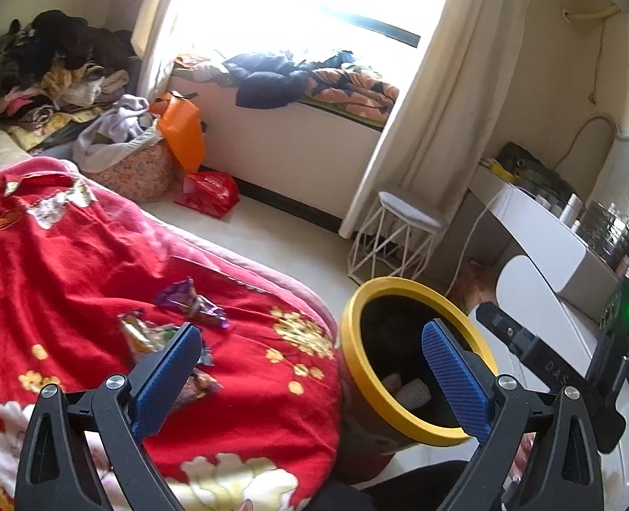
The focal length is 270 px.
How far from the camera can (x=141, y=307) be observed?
0.762 ft

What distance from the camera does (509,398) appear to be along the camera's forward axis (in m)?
0.057

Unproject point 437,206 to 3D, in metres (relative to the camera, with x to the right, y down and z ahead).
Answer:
(0.617, -0.243, 1.250)

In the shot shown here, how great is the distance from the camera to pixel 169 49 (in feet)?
3.655

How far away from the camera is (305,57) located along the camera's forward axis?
1.223 m

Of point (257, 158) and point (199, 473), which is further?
point (257, 158)

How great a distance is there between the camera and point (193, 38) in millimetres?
1335

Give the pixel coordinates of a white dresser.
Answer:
(542, 231)

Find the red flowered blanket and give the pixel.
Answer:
(65, 280)

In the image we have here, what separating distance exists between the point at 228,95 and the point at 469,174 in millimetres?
1337

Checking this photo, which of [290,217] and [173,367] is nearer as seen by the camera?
[173,367]

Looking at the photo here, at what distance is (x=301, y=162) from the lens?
140.5cm

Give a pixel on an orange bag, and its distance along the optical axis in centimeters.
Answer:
(180, 130), 113.1 centimeters

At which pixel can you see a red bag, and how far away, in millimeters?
(209,192), 1294 millimeters

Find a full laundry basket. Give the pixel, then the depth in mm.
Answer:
(132, 169), 1032 mm

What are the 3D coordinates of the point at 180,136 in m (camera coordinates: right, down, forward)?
(-0.672, -0.600, 1.149)

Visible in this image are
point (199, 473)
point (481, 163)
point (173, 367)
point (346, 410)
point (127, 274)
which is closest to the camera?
point (173, 367)

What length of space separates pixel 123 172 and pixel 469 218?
1.728 meters

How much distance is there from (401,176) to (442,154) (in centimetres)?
23.5

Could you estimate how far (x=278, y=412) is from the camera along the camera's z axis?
211 mm

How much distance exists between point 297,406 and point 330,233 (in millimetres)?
1344

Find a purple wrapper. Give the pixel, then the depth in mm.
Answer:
(189, 304), 257 mm

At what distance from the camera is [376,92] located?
113.6 cm
